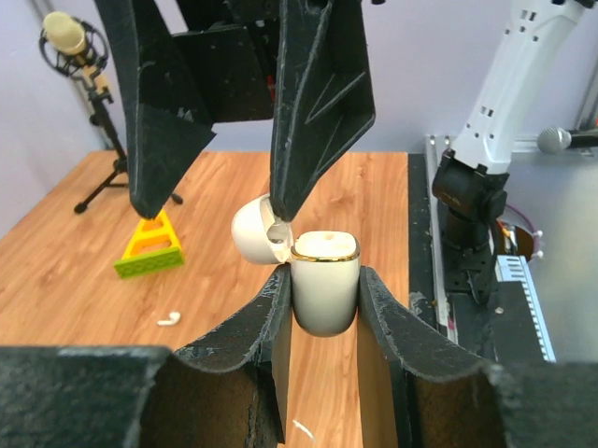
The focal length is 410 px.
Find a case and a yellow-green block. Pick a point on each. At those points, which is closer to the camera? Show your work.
Case: pixel (324, 289), depth: about 12.2 cm
Yellow-green block: pixel (149, 245), depth: about 65.6 cm
Depths: 12.2 < 65.6
Closer to the camera: case
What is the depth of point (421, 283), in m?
0.575
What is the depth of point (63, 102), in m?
0.828
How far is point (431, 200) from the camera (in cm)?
70.0
